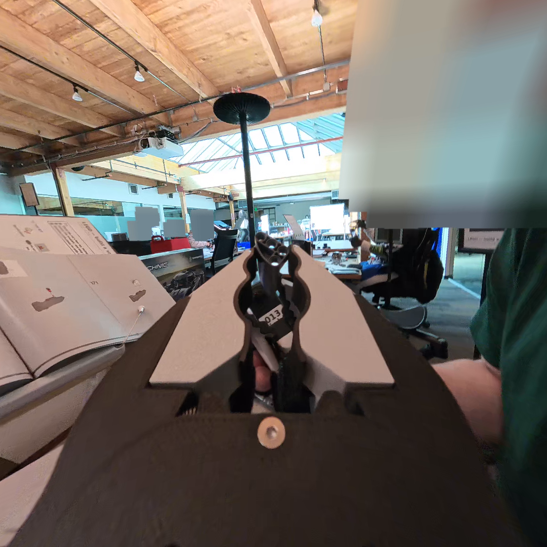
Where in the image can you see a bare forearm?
(464,399)

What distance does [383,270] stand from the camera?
212.7cm

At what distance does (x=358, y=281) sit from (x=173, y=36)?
371.4 cm

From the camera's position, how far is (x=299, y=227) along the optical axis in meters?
2.593

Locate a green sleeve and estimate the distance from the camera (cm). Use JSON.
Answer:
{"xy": [518, 355], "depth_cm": 24.3}

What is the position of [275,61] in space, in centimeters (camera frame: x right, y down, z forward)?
(2.4, -277.9, 300.7)

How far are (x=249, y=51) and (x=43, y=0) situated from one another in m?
2.205

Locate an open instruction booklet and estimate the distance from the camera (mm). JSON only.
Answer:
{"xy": [74, 296], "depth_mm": 327}

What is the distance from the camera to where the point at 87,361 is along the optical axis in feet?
0.929

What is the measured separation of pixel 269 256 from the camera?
0.454 feet

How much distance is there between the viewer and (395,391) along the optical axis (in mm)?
61

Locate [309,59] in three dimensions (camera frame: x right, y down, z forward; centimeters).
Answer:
(53.8, -321.1, 345.2)

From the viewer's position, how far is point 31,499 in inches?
11.20

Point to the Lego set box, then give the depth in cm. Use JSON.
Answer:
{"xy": [177, 272], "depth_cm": 76.0}

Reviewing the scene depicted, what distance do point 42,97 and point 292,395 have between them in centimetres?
585.1

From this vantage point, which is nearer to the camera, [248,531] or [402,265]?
[248,531]

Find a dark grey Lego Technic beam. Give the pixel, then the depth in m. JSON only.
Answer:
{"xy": [271, 254], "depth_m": 0.137}

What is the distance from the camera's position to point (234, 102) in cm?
153.1

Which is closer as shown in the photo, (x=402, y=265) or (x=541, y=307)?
(x=541, y=307)

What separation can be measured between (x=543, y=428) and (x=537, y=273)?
0.144m

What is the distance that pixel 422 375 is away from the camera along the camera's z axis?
0.064 metres

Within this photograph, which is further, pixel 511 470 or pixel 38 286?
pixel 38 286
